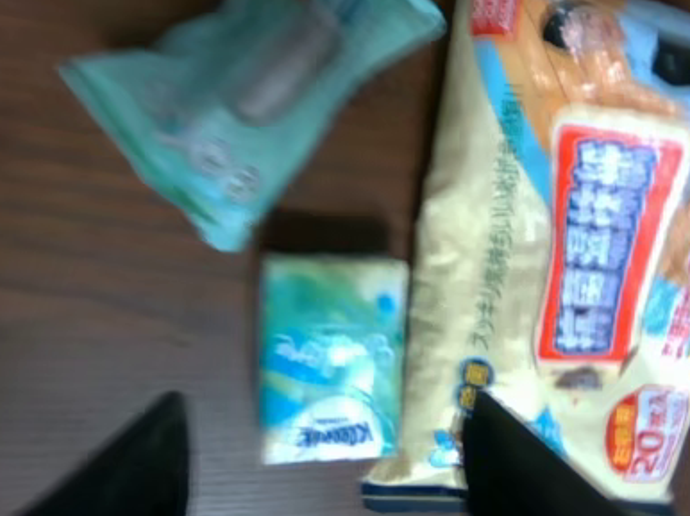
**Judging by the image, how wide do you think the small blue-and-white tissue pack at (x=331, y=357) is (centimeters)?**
5.0 cm

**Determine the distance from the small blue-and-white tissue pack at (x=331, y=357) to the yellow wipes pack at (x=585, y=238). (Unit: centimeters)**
10.1 cm

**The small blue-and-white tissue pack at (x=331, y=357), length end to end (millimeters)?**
74 mm

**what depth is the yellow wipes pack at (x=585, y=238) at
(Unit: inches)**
8.2 in

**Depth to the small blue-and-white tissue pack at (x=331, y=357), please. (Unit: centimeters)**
20.2 cm

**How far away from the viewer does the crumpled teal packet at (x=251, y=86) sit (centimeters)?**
18.5 cm

